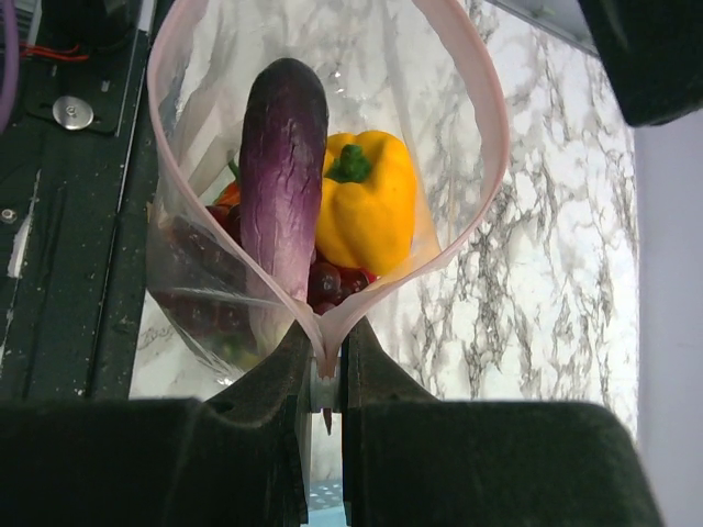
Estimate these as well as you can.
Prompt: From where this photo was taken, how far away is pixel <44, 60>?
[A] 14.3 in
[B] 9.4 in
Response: [A]

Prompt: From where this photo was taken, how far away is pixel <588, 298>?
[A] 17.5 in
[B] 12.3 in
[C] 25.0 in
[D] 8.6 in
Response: [C]

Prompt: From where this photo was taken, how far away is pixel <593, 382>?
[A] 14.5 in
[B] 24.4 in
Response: [B]

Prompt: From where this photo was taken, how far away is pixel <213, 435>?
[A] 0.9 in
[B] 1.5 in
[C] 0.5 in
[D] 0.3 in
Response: [B]

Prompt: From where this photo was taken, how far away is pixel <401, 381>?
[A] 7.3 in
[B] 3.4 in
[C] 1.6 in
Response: [B]

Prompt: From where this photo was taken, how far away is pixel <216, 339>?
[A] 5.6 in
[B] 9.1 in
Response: [B]

